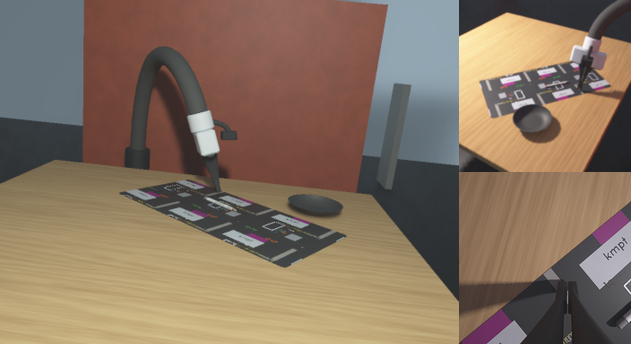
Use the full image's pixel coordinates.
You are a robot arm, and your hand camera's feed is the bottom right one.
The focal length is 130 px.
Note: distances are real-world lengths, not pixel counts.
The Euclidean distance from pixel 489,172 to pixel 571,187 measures 93 mm.
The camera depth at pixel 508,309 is 145 mm.
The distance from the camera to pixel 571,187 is 154 mm.
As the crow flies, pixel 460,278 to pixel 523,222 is 87 mm.
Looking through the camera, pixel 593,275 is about 143 mm away.
